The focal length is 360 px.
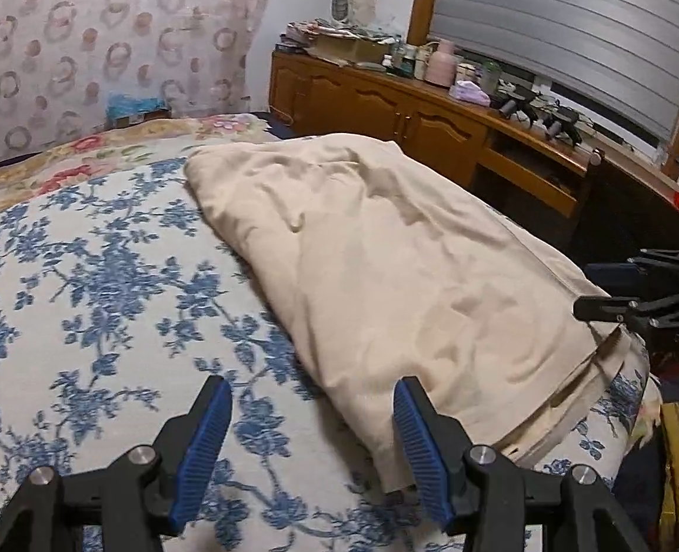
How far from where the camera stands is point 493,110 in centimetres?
127.4

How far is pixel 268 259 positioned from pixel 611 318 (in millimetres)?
240

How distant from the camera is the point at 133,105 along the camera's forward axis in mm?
1535

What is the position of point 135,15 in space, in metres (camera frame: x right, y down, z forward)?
(-1.032, -1.395, 1.305)

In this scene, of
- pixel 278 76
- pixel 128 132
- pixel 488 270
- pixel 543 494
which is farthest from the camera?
pixel 278 76

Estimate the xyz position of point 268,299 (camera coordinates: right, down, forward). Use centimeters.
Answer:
(-4.3, 1.4, 21.5)

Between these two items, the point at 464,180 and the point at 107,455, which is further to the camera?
the point at 464,180

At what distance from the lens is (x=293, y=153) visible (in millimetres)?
334

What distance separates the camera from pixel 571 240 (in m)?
0.776

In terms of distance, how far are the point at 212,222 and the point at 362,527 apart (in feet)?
0.755

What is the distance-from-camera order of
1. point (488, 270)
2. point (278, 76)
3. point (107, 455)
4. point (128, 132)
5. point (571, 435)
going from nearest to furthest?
point (107, 455)
point (571, 435)
point (488, 270)
point (128, 132)
point (278, 76)

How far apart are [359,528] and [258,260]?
0.541ft

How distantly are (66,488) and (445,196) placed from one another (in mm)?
320

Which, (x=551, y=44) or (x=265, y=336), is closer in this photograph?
(x=265, y=336)

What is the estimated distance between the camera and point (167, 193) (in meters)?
0.300

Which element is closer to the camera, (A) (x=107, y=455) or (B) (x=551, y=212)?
(A) (x=107, y=455)

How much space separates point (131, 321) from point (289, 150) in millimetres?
229

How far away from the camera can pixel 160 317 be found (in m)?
0.194

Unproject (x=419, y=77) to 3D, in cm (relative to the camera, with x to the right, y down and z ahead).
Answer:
(41.4, -99.2, 159.2)

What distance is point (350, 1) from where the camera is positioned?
1689 mm

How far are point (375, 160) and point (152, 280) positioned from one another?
22.7 centimetres

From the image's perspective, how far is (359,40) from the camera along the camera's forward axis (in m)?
1.481

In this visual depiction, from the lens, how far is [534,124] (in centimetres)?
122.8
